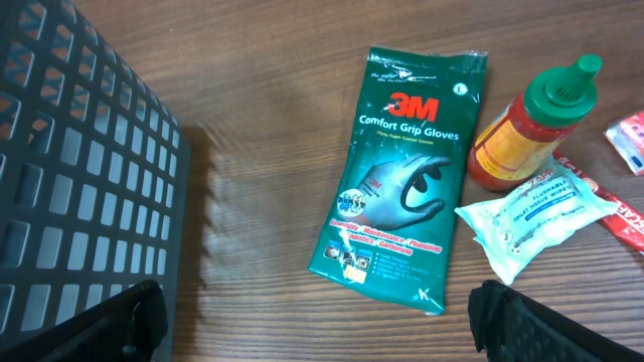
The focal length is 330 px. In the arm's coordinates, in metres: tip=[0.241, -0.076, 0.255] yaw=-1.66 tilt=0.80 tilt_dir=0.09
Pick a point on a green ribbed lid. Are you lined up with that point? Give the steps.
Green ribbed lid: pixel (559, 97)
Spot straight below the gripper: (366, 295)
Error right in the picture ≈ 0.139 m
Error up in the picture ≈ 0.124 m
Picture right, in the arm's axes = (cos(yaw), sin(yaw)) = (cos(-1.66), sin(-1.66)) = (-0.089, -0.996)
Picture up, in the arm's axes = (-sin(yaw), cos(yaw)) = (0.996, -0.089)
Move = error right × picture right + error up × picture up = 0.139 × (-0.089, -0.996) + 0.124 × (0.996, -0.089) = (0.111, -0.149) m
Target = tip + move = (0.241, -0.076) + (0.111, -0.149) = (0.352, -0.225) m
Distance to move = √(0.111² + (-0.149)²) = 0.186 m
Lined up (within 0.02 m)? 0.186 ≥ 0.02, so no
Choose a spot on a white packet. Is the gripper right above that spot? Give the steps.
White packet: pixel (521, 222)
Spot straight below the gripper: (366, 295)
Error right in the picture ≈ 0.149 m
Error up in the picture ≈ 0.066 m
Picture right, in the arm's axes = (cos(yaw), sin(yaw)) = (cos(-1.66), sin(-1.66)) = (-0.089, -0.996)
Picture up, in the arm's axes = (-sin(yaw), cos(yaw)) = (0.996, -0.089)
Move = error right × picture right + error up × picture up = 0.149 × (-0.089, -0.996) + 0.066 × (0.996, -0.089) = (0.052, -0.154) m
Target = tip + move = (0.241, -0.076) + (0.052, -0.154) = (0.293, -0.230) m
Distance to move = √(0.052² + (-0.154)²) = 0.163 m
Lined up (within 0.02 m)? 0.163 ≥ 0.02, so no
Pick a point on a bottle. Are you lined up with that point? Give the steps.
Bottle: pixel (515, 145)
Spot straight below the gripper: (366, 295)
Error right in the picture ≈ 0.128 m
Error up in the picture ≈ 0.115 m
Picture right, in the arm's axes = (cos(yaw), sin(yaw)) = (cos(-1.66), sin(-1.66)) = (-0.089, -0.996)
Picture up, in the arm's axes = (-sin(yaw), cos(yaw)) = (0.996, -0.089)
Move = error right × picture right + error up × picture up = 0.128 × (-0.089, -0.996) + 0.115 × (0.996, -0.089) = (0.103, -0.138) m
Target = tip + move = (0.241, -0.076) + (0.103, -0.138) = (0.344, -0.214) m
Distance to move = √(0.103² + (-0.138)²) = 0.172 m
Lined up (within 0.02 m)? 0.172 ≥ 0.02, so no
